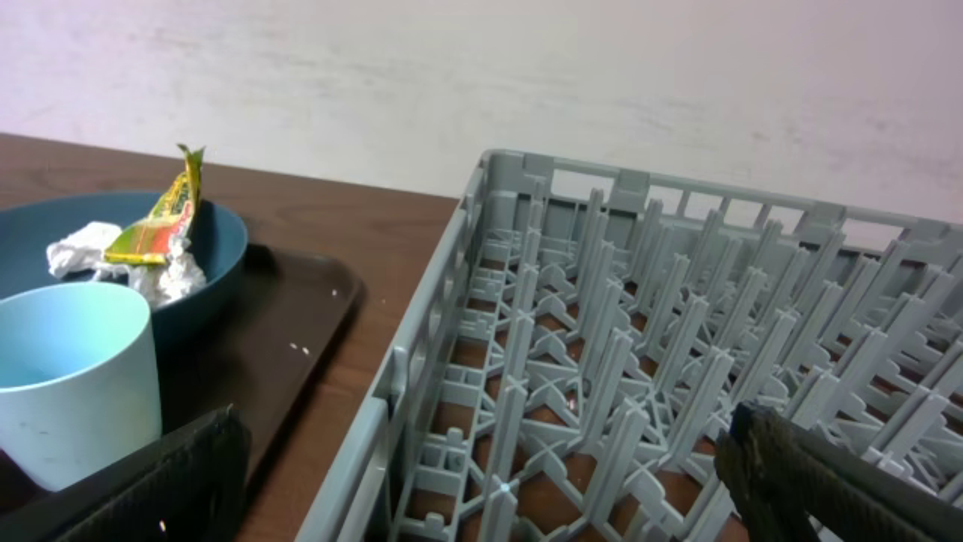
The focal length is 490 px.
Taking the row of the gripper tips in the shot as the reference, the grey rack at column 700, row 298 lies above it.
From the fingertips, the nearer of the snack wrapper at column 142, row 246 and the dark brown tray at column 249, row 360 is the dark brown tray.
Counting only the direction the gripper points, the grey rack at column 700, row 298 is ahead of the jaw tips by 194 millimetres.
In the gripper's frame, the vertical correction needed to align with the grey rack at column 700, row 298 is 70 millimetres down.
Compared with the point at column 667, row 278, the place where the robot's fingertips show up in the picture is lower.
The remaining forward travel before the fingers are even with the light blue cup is 135 millimetres.
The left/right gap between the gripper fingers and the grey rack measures 136 millimetres to the right.
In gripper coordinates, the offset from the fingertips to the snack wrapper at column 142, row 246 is 253 millimetres to the left, 64 millimetres down and 264 millimetres forward.
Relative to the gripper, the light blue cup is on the left.
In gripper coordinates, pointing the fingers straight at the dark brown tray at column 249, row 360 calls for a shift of 159 millimetres to the left and 126 millimetres down.
